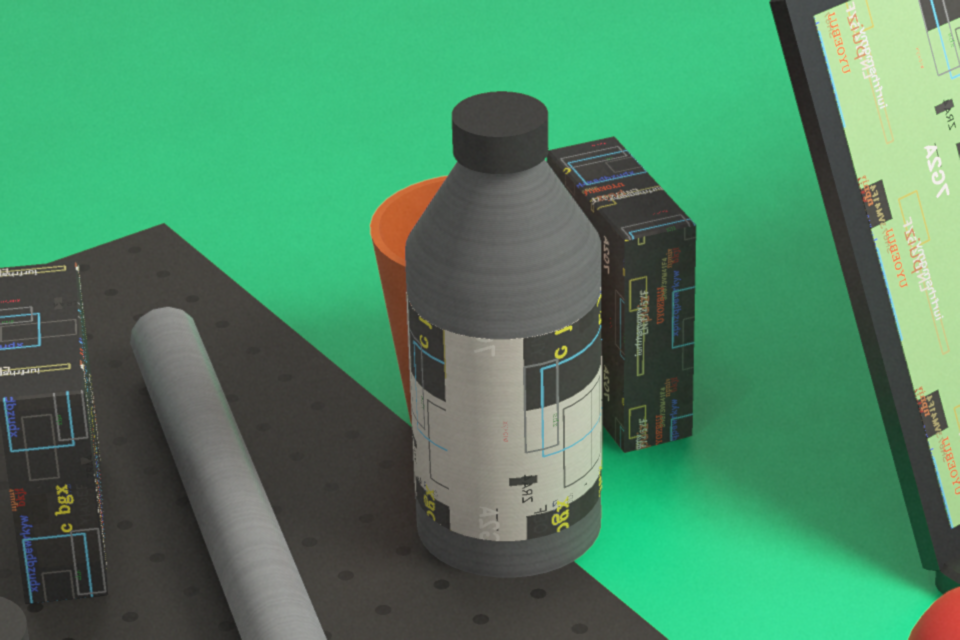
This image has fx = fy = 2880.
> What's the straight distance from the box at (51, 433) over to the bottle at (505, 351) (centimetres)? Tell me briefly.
approx 14.5cm
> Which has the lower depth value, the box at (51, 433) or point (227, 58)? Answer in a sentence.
The box at (51, 433) is nearer.
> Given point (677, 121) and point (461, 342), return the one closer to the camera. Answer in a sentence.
It looks like point (461, 342) is nearer.
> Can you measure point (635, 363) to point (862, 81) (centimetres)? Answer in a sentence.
It's about 13.9cm.
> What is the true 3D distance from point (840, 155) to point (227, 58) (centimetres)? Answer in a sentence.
It comes to 43.9cm.
